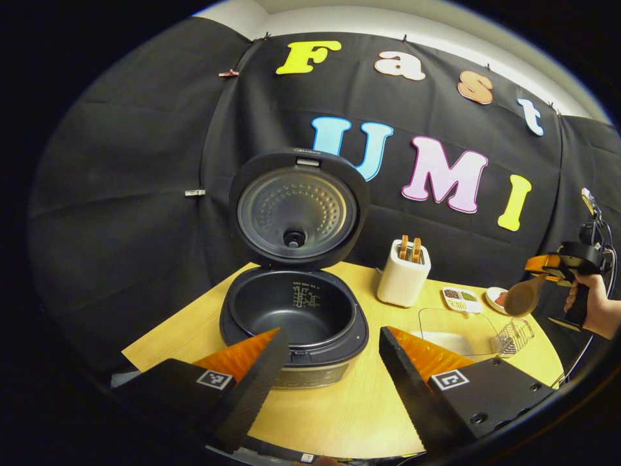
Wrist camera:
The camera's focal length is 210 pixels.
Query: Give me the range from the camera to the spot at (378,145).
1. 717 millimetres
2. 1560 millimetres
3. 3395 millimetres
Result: 1
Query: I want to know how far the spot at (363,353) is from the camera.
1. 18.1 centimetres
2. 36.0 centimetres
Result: 2
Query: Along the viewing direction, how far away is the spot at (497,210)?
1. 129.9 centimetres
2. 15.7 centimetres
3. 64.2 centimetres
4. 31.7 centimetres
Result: 3
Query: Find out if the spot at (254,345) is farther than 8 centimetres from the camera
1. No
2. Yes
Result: 2
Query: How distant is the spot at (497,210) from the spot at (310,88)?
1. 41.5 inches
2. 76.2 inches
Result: 1
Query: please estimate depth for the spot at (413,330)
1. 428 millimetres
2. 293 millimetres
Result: 1
